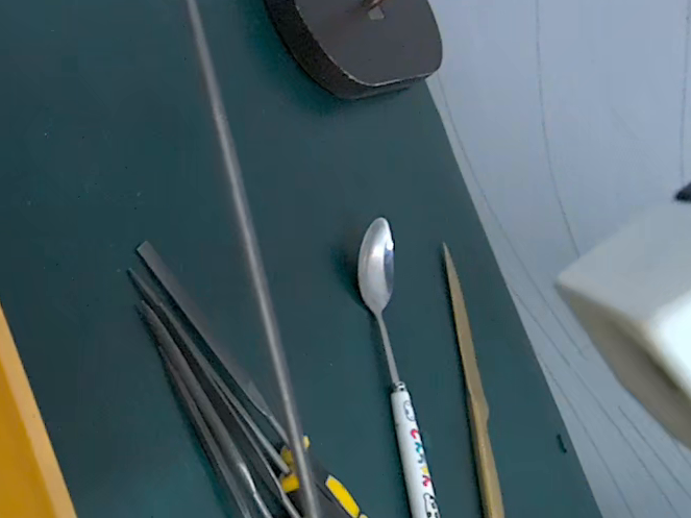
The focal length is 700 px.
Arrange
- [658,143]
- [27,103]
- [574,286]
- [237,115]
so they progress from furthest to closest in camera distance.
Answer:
[658,143], [237,115], [27,103], [574,286]

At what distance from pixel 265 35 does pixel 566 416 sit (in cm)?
38.5

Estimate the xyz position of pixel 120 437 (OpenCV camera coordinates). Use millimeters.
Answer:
(-88, 66, 261)

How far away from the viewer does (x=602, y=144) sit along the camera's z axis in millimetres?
620

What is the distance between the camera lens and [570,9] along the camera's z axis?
2.043 ft

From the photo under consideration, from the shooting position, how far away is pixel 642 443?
0.62 m

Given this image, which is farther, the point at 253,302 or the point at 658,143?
the point at 658,143

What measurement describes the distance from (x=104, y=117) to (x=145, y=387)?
12.3cm

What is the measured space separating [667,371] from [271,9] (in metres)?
0.41

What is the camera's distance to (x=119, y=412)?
0.870 ft

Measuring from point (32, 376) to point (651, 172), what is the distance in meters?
0.50

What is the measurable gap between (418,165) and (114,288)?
12.95 inches

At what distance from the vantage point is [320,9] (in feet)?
1.59

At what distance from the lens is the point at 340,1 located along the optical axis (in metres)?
0.51

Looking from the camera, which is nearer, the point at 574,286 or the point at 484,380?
the point at 574,286

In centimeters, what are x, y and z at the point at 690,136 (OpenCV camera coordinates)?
(22.8, -7.8, 59.7)

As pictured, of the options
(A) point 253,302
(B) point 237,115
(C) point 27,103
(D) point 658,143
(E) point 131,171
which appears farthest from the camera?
(D) point 658,143

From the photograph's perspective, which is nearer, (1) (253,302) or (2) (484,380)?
(1) (253,302)

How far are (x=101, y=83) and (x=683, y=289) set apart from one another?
0.915ft

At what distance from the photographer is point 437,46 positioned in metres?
0.62

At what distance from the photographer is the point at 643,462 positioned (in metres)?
0.62

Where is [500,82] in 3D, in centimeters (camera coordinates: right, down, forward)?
(11.3, -13.2, 64.6)

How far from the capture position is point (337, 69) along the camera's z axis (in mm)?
478
